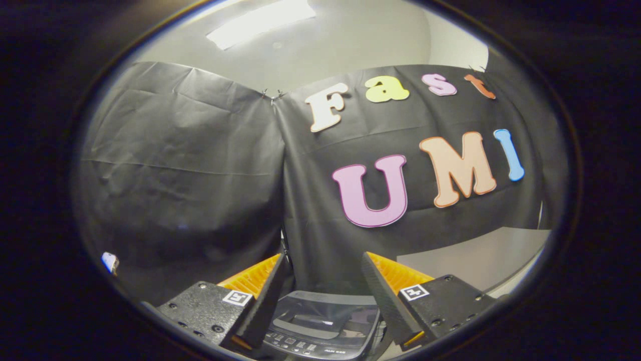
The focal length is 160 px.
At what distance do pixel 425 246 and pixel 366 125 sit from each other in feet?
2.064

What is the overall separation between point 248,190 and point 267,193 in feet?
0.292

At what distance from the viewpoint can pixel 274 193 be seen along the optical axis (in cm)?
70.5

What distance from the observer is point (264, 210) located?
2.149 feet

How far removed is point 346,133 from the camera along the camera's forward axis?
0.707 meters

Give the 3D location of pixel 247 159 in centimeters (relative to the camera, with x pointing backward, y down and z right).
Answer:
(-66.1, -13.9, -34.4)

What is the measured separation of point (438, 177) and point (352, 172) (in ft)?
1.134

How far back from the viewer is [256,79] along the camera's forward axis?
0.965m

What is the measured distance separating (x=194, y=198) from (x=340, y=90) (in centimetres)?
90.2

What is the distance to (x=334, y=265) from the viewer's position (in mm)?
649

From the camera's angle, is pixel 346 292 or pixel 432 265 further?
pixel 346 292

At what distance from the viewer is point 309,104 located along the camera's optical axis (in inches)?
33.08

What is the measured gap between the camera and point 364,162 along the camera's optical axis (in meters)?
0.650

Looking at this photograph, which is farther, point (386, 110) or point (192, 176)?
point (386, 110)

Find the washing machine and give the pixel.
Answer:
[320,326]

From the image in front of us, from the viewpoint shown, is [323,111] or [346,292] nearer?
[346,292]

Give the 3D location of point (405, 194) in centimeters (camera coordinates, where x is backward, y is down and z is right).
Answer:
(-55.7, 3.1, 30.0)

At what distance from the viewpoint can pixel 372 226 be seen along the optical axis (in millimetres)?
612
